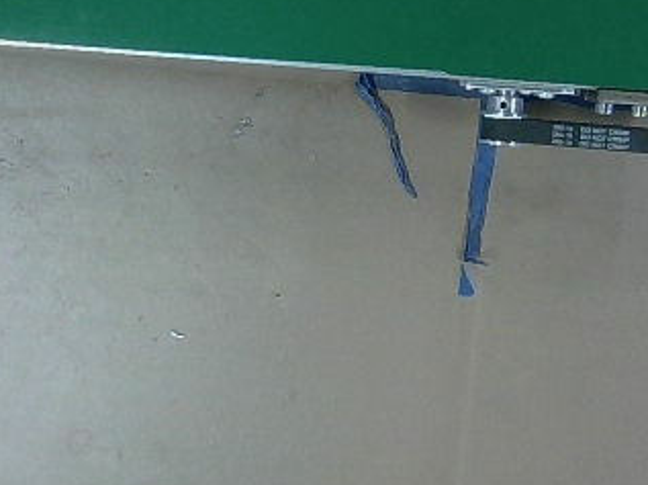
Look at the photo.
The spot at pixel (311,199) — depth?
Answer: around 18.2in
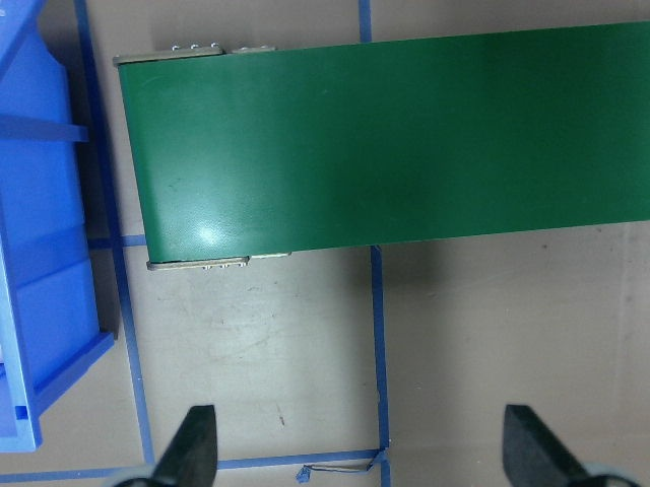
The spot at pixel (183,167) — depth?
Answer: around 14.0in
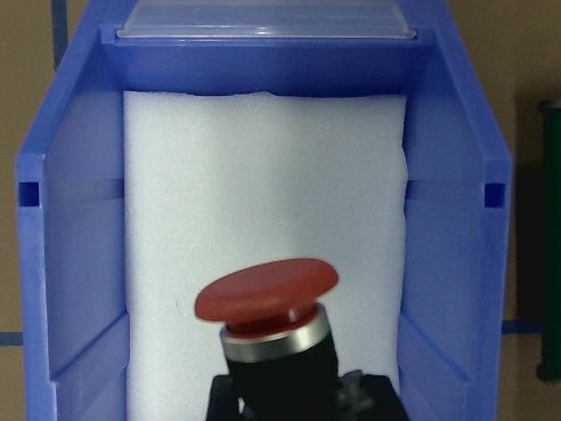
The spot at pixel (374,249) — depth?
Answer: around 12.8in
